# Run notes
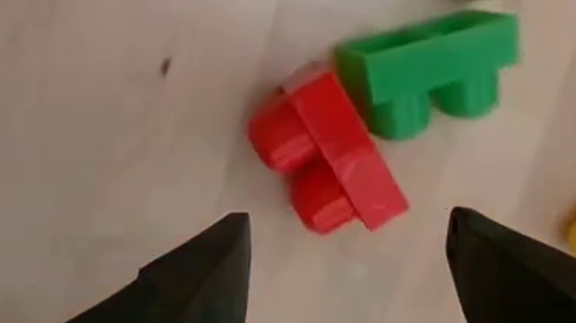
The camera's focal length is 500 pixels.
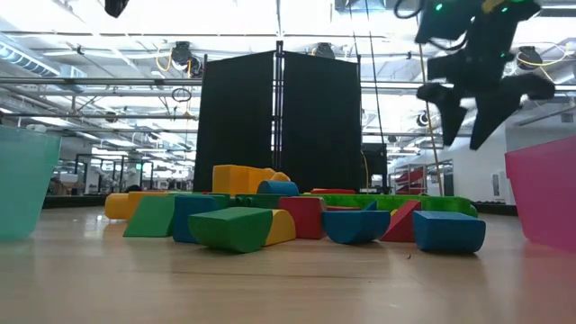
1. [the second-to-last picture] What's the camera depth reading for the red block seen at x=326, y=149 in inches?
7.4 inches.
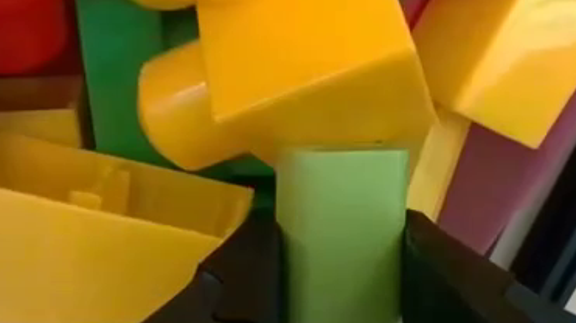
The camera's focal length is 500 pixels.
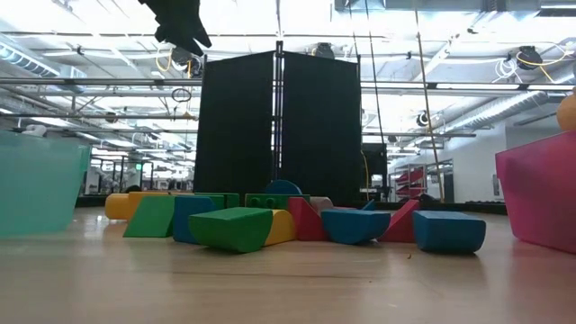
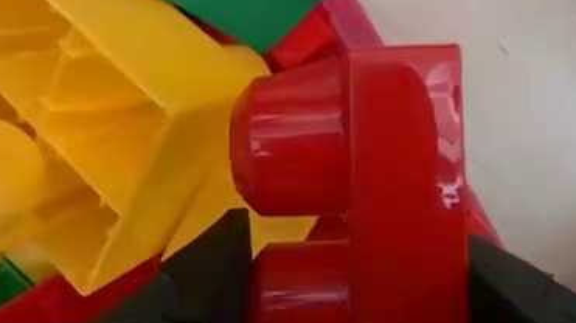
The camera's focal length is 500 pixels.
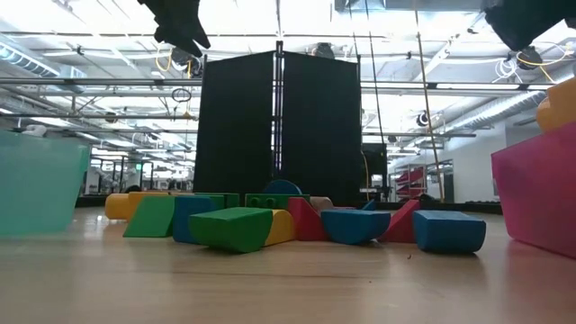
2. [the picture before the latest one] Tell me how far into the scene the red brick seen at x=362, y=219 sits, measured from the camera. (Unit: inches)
3.0 inches.
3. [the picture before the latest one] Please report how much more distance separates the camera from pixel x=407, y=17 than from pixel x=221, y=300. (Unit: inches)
4.7 inches.
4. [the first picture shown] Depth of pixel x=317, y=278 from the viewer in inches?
9.1 inches.
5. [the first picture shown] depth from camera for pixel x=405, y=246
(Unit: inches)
9.4 inches.
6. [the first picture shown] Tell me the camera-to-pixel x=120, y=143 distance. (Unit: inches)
7.8 inches.
